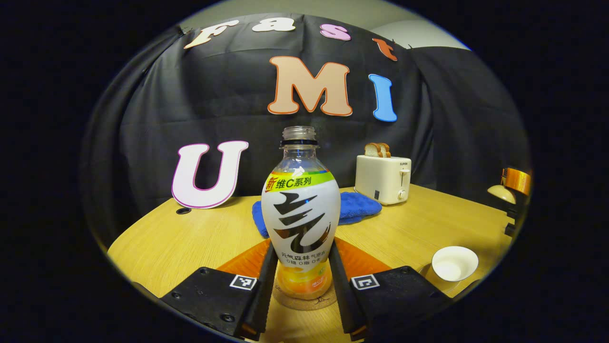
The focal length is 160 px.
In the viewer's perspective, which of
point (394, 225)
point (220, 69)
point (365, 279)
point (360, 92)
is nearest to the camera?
point (365, 279)

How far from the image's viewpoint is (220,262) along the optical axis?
0.185 meters

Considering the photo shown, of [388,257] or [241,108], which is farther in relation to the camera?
[241,108]

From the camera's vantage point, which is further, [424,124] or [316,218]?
[424,124]

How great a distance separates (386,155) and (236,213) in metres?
0.516

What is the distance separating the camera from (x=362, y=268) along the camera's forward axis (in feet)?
0.256

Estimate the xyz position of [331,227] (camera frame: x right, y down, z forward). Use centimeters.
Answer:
(1.9, 4.2, 9.8)

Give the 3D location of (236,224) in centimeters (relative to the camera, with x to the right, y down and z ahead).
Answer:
(-16.2, 14.0, 32.7)

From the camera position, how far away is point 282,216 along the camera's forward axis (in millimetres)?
90

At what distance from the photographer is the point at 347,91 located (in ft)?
1.980

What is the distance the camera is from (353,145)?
2.144 ft

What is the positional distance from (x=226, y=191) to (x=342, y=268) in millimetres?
455

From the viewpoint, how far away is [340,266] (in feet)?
0.277

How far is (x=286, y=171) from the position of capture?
9.7 cm

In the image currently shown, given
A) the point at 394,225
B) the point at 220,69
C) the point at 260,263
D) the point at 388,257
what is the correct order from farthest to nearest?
the point at 220,69 → the point at 394,225 → the point at 388,257 → the point at 260,263

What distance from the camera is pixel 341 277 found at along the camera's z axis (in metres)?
0.071

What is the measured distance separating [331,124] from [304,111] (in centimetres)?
13.1

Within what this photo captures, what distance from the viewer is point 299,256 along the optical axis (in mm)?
96

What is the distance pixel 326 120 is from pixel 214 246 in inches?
24.47

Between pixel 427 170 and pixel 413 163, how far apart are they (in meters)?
0.186

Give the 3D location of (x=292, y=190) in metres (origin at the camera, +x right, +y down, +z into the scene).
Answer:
(-0.006, 0.011, 0.088)

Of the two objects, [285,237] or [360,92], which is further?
[360,92]
